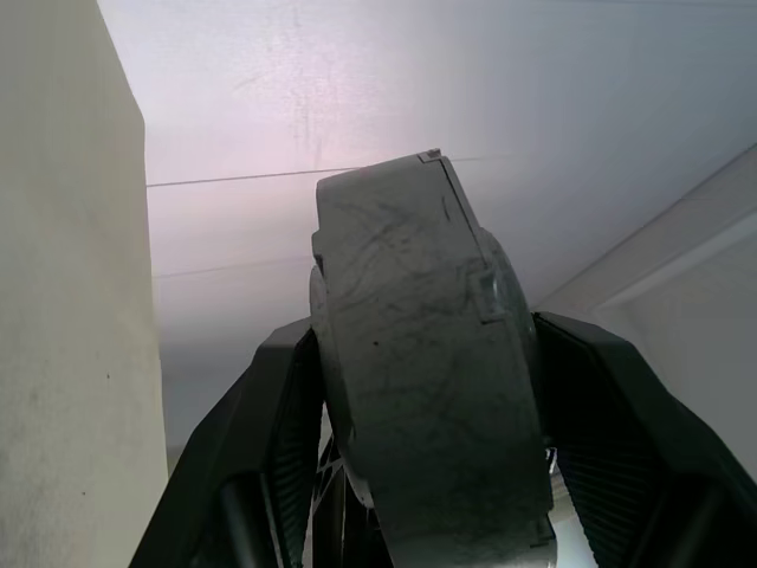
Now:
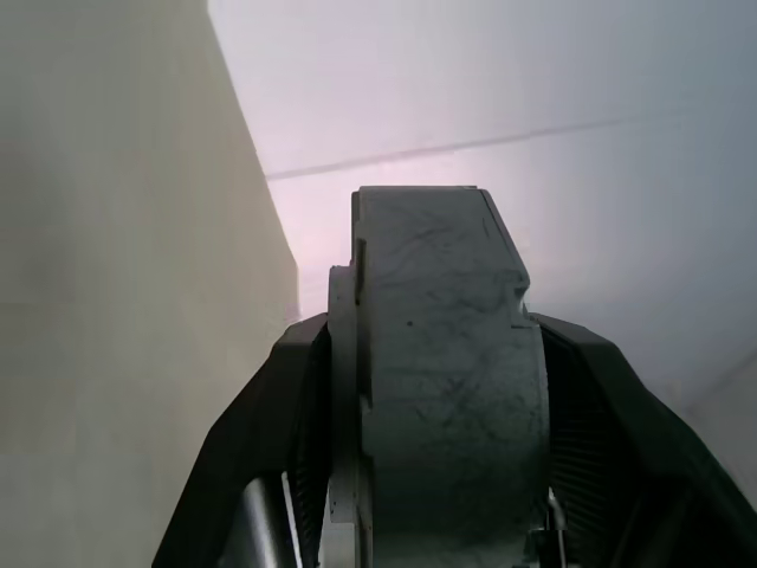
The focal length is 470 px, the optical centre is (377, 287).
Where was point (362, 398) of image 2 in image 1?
on the gripper
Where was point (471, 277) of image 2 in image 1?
moved
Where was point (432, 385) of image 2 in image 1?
moved
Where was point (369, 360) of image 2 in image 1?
on the gripper
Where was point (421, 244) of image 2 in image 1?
moved
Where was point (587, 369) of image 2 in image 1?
on the gripper
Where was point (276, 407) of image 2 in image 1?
on the gripper
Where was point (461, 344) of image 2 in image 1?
moved
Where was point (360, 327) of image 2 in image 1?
on the gripper
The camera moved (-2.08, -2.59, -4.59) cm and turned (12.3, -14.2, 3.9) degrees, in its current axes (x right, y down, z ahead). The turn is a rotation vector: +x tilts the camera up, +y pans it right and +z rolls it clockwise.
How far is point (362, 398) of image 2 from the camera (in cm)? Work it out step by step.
Match in image 1: it moves with the camera, so can't triangulate
Estimated depth ~ 7.3 cm
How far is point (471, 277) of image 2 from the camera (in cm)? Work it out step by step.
Match in image 1: it moved, so can't triangulate
Estimated depth ~ 8.4 cm
